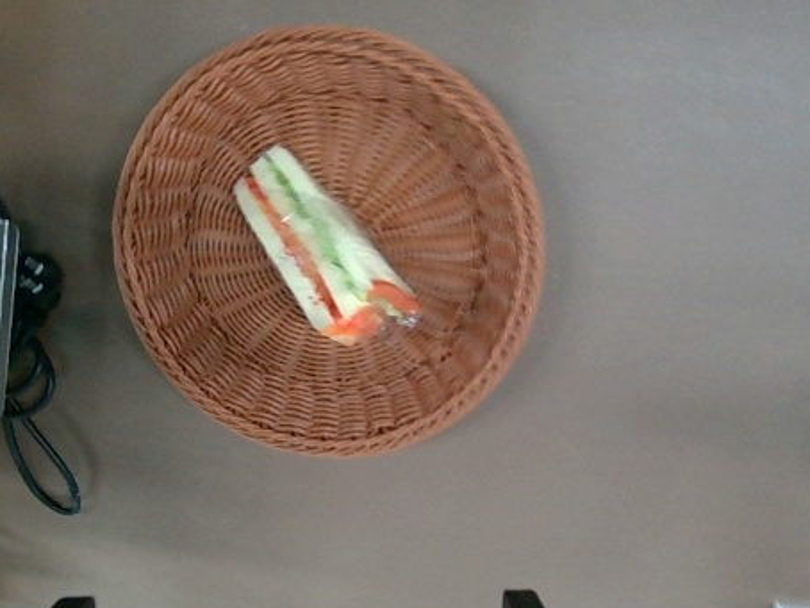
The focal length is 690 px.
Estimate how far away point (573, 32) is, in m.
0.46
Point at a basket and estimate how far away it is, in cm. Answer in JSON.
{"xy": [207, 377], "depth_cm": 51.7}
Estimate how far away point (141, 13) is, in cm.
47.2
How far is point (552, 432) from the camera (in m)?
0.56
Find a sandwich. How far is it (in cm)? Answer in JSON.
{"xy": [325, 248], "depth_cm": 42.2}
